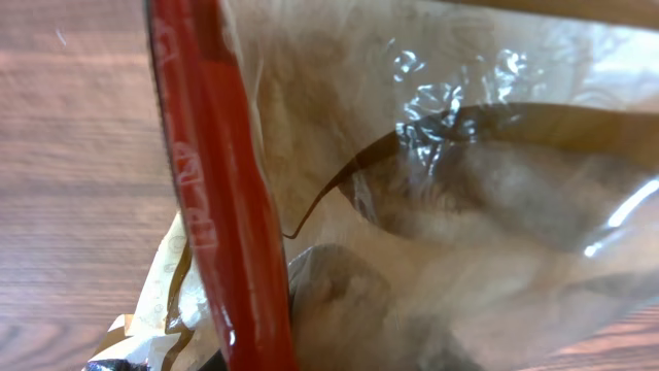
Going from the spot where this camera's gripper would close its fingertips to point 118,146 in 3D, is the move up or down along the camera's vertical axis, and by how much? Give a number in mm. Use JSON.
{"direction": "up", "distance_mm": 54}

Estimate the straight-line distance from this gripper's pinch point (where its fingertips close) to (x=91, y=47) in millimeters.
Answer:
163

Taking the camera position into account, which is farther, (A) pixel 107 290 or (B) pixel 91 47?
(A) pixel 107 290

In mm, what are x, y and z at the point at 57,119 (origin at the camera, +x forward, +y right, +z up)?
(168, -138, 34)

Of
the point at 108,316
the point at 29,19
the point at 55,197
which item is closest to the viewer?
the point at 29,19

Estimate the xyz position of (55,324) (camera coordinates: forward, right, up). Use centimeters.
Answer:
(20.2, -16.8, -8.4)

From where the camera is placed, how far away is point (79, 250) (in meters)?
0.188

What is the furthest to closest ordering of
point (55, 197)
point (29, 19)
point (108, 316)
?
point (108, 316) > point (55, 197) > point (29, 19)

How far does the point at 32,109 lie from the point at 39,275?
0.096 meters

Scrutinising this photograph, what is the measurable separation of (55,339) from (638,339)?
0.356 m

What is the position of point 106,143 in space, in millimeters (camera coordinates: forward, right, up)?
(171, -115, 22)

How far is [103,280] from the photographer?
0.193m

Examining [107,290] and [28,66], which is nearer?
[28,66]

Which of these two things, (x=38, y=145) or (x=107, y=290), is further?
(x=107, y=290)

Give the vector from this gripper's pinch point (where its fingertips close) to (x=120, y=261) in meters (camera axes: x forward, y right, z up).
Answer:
(0.094, -0.119, -0.009)

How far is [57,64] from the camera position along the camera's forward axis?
0.160m

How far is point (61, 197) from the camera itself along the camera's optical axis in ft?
0.588

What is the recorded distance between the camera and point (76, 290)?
19.5 centimetres

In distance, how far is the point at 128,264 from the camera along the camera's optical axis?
0.623 ft

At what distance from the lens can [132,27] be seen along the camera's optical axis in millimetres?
155

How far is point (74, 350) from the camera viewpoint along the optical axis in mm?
208

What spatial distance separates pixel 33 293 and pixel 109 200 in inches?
3.19

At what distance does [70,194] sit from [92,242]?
0.096 feet

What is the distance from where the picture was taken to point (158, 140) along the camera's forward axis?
17.0 cm

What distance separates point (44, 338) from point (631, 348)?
35.9cm
